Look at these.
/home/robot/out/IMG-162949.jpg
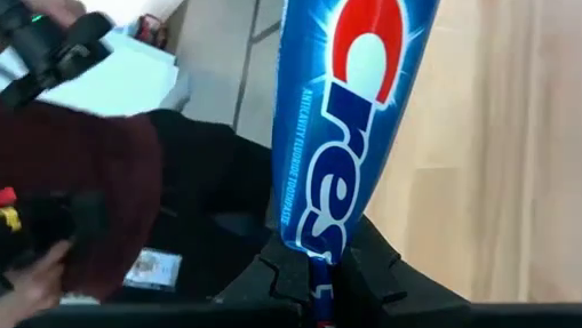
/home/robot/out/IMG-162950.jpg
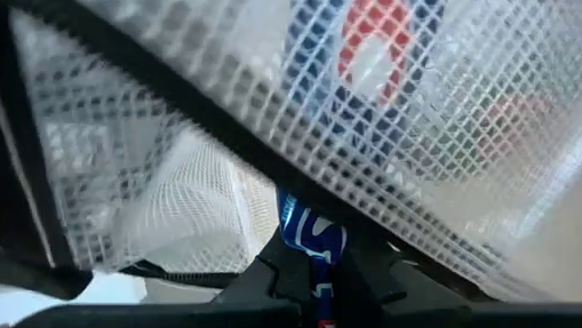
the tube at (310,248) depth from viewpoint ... 0.078 m
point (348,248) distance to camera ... 0.079 m
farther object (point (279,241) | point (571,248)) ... Point (571,248)
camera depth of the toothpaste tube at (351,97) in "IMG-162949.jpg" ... 0.076 m
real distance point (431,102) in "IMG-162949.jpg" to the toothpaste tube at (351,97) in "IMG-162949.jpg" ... 0.274 m
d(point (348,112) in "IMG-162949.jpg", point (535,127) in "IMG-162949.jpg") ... 0.235 m
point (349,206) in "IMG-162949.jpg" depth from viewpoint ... 0.083 m
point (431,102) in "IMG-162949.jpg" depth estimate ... 0.324 m
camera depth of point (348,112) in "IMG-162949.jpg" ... 0.077 m
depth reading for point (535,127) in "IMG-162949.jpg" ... 0.253 m
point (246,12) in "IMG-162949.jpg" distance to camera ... 2.731 m
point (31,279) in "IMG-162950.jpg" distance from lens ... 0.095 m
